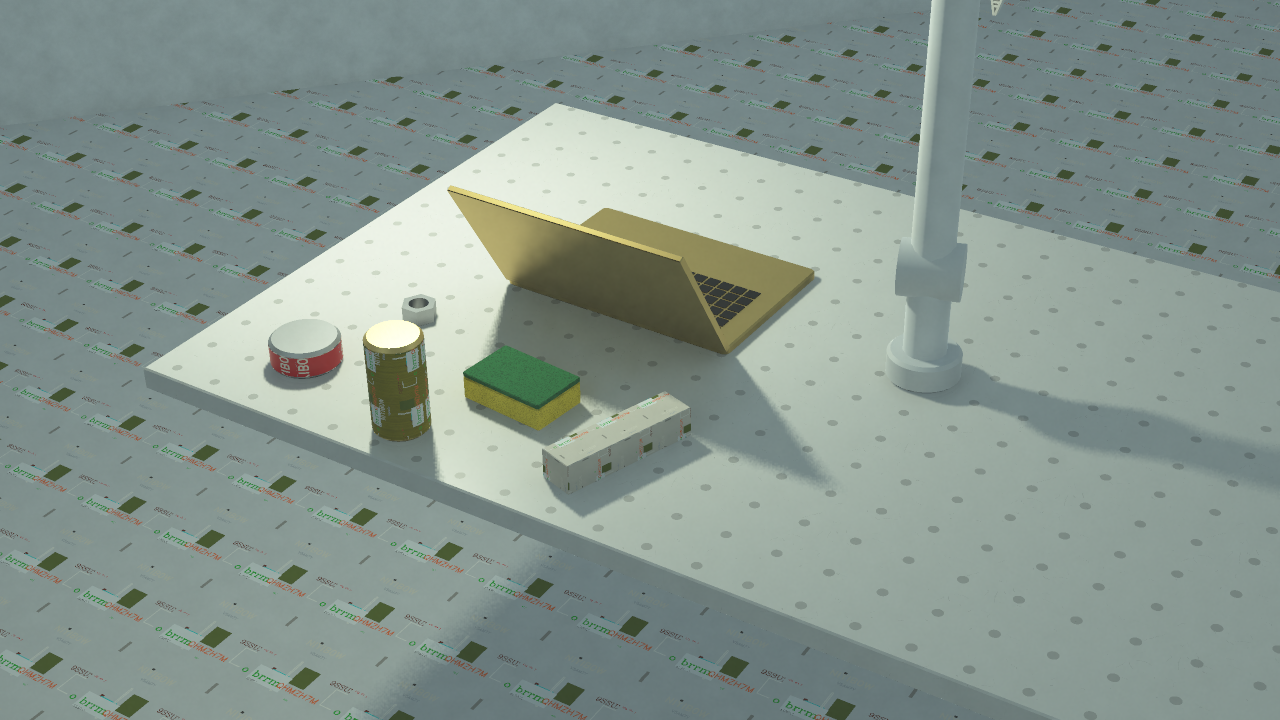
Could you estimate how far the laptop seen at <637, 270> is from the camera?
2.14 metres.

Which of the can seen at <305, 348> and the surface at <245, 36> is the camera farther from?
The surface at <245, 36>.

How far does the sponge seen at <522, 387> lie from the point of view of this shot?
2.11 metres.

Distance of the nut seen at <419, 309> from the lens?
2.29 metres.

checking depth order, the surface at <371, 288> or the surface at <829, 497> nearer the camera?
The surface at <829, 497>.

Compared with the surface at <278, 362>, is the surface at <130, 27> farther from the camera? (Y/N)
Y.

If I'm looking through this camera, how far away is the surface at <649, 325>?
2.27 metres.

